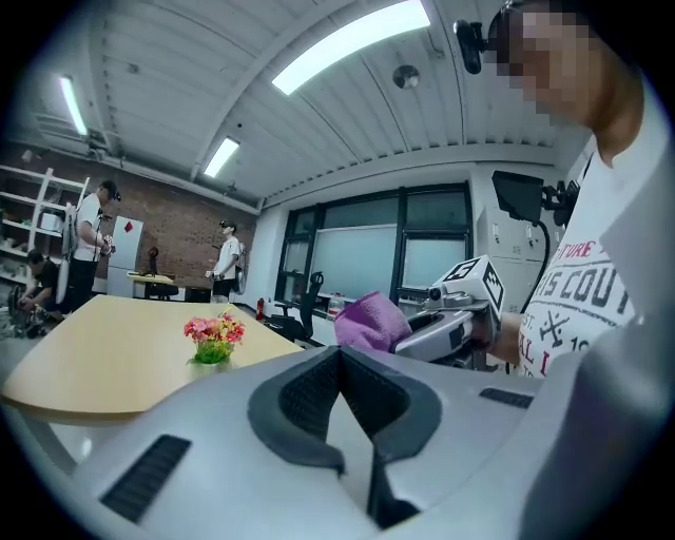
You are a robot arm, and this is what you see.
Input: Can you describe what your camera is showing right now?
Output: I see a workshop-like room through a fisheye view, with a person close by on the right whose gripper holds a purple cloth, a wooden table with flowers on it, and other people in the background.
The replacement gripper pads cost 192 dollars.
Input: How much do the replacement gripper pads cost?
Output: They cost 192 dollars.
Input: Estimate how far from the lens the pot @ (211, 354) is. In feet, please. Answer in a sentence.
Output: It's roughly 1.1 feet from the lens.
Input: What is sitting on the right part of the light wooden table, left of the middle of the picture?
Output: It's a small bunch of pink and red flowers with green leaves in a pale pot.
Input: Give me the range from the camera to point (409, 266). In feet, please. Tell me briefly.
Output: Approximately 7.1 feet.
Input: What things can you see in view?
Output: I can see a wooden table, pink and red flowers, a purple cloth, grippers, several people, an office chair, shelves, windows and ceiling lights.
